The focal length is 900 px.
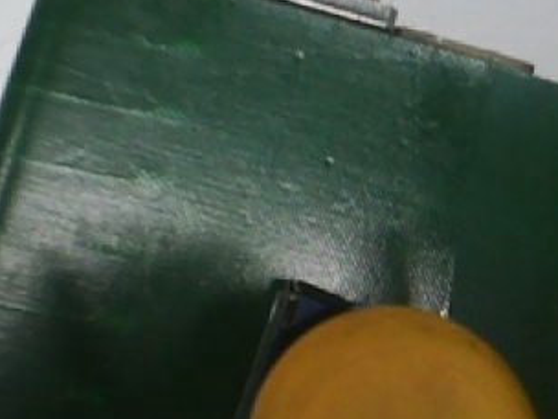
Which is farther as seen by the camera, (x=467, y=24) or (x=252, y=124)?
(x=467, y=24)

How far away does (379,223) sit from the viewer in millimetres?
193

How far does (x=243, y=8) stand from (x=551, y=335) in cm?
9.4

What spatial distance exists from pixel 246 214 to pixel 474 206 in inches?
1.91

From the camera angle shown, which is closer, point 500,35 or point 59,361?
point 59,361

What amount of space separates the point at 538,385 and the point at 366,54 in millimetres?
77

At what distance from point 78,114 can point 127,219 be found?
0.080 feet

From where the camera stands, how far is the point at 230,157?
19.1 centimetres

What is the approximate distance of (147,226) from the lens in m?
0.19

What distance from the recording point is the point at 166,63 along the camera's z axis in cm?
19.0

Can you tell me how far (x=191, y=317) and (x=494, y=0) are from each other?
0.14 metres

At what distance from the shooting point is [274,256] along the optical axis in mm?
190

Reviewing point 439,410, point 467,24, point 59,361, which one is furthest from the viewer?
point 467,24

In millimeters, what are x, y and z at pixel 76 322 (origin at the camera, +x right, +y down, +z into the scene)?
(-41, 22, 186)

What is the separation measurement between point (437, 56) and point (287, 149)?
3.9 centimetres

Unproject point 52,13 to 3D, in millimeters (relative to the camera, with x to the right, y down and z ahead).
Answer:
(-49, -42, 190)

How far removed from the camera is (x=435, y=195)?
0.19m

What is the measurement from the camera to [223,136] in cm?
19.1

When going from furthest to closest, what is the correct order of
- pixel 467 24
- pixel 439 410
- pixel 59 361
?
pixel 467 24 > pixel 59 361 > pixel 439 410

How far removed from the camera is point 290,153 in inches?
7.56

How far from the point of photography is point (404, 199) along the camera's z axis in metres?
0.19

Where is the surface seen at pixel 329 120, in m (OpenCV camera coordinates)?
(0.011, -0.019, 0.193)
